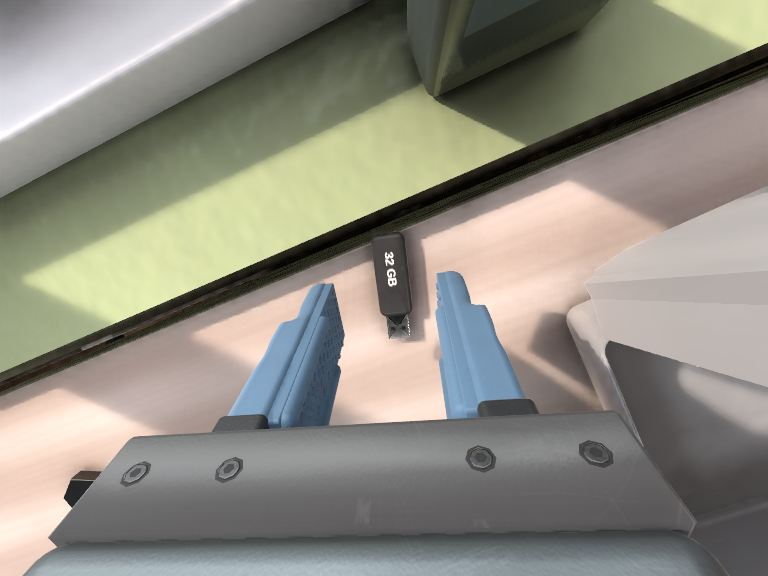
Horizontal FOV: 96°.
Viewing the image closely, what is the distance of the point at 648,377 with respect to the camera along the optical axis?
18.9 cm

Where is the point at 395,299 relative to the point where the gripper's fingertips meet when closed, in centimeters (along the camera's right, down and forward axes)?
(0.4, -0.2, 3.2)

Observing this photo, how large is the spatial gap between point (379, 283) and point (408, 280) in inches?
0.61

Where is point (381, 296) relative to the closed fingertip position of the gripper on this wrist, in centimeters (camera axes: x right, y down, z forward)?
(-0.3, -0.3, 3.2)

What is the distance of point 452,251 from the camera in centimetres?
18.6

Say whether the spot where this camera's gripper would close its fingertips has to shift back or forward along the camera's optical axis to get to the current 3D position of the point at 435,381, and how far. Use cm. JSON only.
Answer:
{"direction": "forward", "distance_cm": 5.0}

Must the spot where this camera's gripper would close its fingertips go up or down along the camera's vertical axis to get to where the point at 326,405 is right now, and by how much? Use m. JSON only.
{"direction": "down", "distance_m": 0.032}

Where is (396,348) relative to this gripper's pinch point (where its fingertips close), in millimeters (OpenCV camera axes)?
(5, 27, 48)

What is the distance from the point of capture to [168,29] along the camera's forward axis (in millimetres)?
123

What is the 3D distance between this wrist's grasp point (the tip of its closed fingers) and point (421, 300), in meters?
0.044

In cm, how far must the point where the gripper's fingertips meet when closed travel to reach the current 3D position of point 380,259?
3.6

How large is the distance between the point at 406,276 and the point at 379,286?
1.5 centimetres

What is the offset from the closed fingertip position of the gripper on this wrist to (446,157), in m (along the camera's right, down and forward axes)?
(0.026, -0.067, 0.004)

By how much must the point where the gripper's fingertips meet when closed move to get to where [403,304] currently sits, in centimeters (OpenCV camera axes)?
(0.9, 0.1, 3.2)

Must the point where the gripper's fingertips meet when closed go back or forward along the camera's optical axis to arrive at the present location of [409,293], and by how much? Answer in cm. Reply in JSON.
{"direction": "forward", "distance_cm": 3.2}

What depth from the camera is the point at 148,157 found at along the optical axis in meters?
0.168

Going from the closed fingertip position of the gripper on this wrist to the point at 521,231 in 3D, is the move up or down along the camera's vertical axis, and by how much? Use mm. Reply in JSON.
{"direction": "up", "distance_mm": 37}

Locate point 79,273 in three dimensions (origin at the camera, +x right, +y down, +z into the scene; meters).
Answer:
(-0.162, -0.008, 0.184)

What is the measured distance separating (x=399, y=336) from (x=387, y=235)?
0.056m

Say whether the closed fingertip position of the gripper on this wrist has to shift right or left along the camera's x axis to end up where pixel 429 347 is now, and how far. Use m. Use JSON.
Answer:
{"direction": "right", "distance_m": 0.024}
